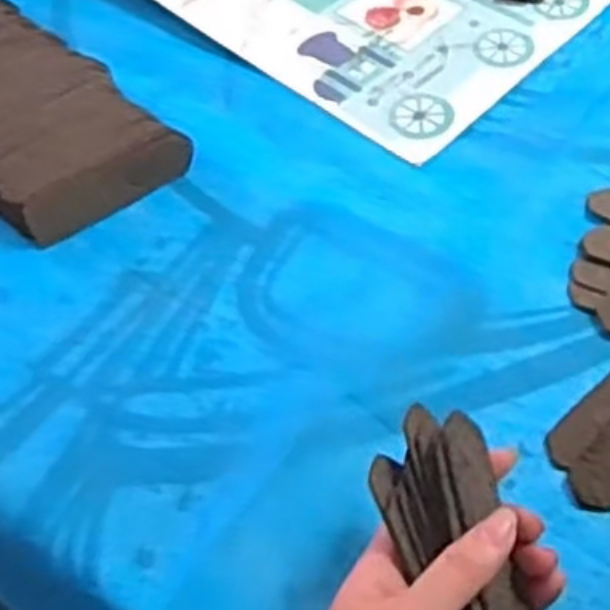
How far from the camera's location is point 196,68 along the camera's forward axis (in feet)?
2.214

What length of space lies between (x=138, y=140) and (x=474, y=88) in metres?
0.205

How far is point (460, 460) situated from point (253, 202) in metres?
0.232

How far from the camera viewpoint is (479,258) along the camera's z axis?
21.88 inches

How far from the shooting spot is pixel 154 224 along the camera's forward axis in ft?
1.981

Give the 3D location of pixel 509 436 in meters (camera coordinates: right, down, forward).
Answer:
(0.096, 0.061, 0.493)

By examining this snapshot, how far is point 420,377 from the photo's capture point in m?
0.516

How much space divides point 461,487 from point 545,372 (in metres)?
0.110

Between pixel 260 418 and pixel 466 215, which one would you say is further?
pixel 466 215

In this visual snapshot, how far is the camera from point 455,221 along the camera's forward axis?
570 mm

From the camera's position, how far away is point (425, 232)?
0.569 metres

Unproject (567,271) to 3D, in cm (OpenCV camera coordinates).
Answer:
(14.0, -1.7, 54.5)

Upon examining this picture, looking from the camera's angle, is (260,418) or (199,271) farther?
(199,271)

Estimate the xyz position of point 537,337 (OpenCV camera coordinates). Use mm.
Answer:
(118, 17, 524)

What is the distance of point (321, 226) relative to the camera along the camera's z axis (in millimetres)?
582

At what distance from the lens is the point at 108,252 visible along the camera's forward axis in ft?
1.948

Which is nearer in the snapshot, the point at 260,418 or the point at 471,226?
the point at 260,418

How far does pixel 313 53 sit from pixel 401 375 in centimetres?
25.4

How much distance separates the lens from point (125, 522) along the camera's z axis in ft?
1.627

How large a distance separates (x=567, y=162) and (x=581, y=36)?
118 millimetres

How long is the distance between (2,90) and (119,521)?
283mm
